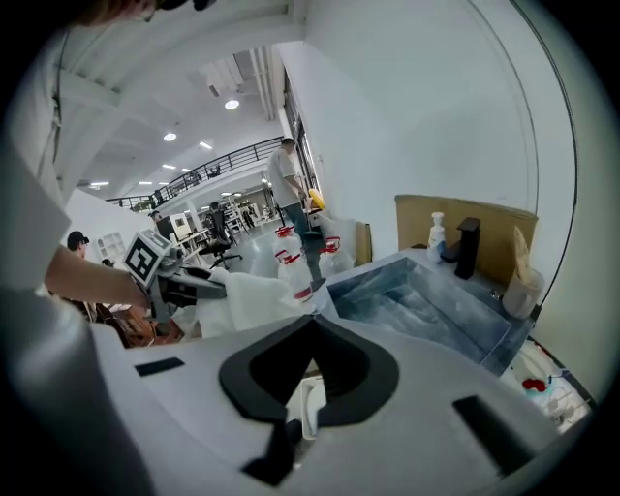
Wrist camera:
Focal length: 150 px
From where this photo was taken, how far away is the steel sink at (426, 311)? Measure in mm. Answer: Approximately 401 mm
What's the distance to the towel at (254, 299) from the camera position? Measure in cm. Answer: Approximately 23.4 cm
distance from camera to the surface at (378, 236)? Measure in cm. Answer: Approximately 102.4 cm
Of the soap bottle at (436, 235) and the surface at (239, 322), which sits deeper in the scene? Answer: The soap bottle at (436, 235)
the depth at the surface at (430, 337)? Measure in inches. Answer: Approximately 12.5 in
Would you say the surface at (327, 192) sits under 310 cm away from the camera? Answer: Yes
